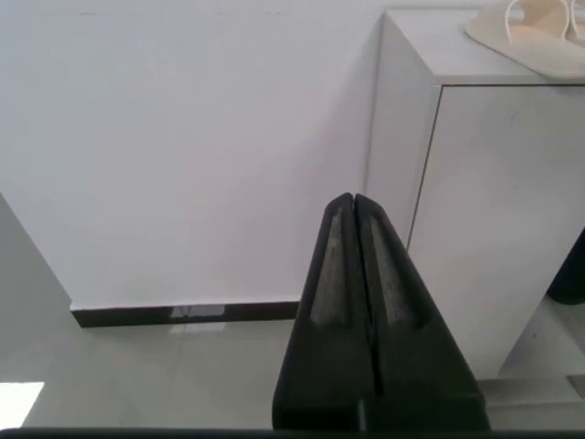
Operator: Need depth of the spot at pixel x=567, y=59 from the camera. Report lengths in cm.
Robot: About 30.0 cm.
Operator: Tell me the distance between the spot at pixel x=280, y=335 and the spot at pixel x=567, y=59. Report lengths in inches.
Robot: About 25.7 in.
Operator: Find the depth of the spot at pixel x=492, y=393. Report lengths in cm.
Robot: About 68.1 cm.
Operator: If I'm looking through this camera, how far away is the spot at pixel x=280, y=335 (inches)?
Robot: About 31.0 in.
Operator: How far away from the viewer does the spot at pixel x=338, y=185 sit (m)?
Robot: About 0.611 m.
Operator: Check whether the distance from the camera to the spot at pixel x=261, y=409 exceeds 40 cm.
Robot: Yes.
